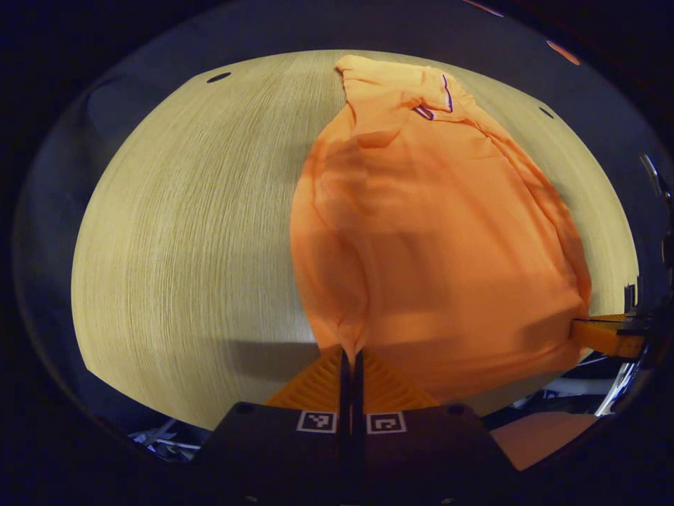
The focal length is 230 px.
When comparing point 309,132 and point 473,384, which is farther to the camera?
point 309,132

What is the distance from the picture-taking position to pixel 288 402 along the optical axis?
79 mm

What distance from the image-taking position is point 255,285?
0.528ft

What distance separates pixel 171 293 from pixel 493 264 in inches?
11.36

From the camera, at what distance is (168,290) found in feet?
0.51

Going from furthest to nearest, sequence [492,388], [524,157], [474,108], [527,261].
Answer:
[474,108] → [524,157] → [527,261] → [492,388]

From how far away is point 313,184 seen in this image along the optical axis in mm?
183

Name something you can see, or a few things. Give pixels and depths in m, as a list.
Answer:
- orange shirt (436, 232): 0.174 m
- pale wooden table (183, 232): 0.170 m

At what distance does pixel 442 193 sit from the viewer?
0.602 ft

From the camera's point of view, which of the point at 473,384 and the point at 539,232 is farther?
the point at 539,232

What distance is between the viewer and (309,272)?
0.532 feet

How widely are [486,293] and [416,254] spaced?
0.08 m

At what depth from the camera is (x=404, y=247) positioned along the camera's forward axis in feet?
0.56

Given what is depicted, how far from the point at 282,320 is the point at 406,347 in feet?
0.31

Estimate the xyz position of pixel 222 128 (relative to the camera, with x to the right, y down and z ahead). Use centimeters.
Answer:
(-14.2, -17.1, 20.7)

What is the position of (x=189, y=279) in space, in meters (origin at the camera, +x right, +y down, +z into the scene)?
(-0.126, 0.024, 0.160)

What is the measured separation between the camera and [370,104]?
0.21 meters

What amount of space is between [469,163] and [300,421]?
27.4 cm
